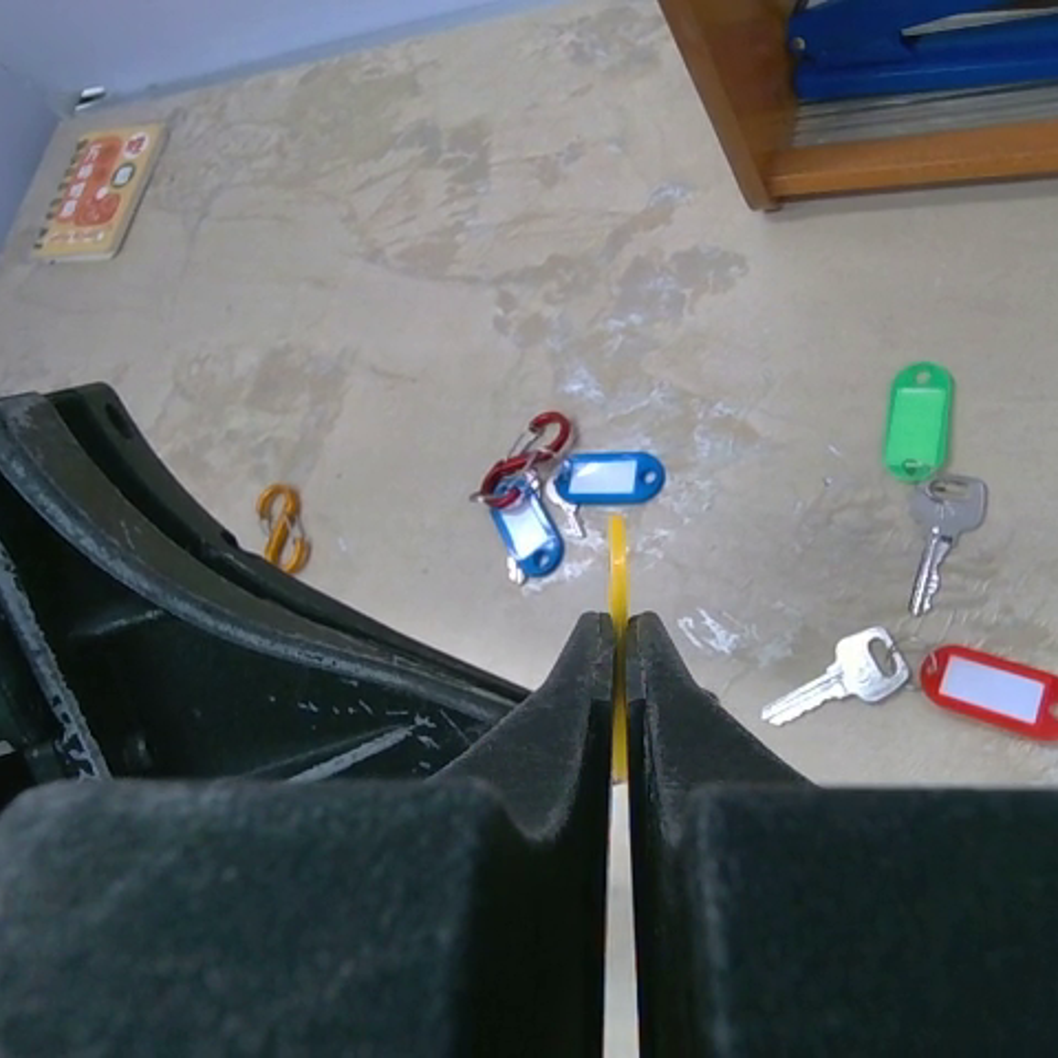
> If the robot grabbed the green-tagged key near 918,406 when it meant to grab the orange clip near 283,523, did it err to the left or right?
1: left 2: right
2: right
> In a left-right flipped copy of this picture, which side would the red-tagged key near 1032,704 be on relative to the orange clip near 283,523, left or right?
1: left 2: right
1: left
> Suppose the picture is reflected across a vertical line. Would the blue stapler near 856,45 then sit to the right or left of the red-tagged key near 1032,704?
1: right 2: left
1: right
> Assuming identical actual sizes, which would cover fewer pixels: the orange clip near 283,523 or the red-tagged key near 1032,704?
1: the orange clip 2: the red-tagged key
1: the orange clip
